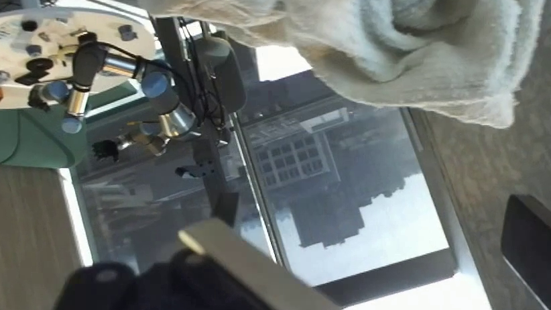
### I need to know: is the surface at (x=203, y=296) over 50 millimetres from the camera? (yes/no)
Yes

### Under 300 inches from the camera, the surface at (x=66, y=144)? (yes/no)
Yes

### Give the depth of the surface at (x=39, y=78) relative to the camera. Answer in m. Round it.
2.27 metres

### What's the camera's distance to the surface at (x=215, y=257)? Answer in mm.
113 millimetres

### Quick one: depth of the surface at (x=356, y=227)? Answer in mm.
3676 millimetres

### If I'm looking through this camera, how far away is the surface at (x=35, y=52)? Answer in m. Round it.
2.04 metres

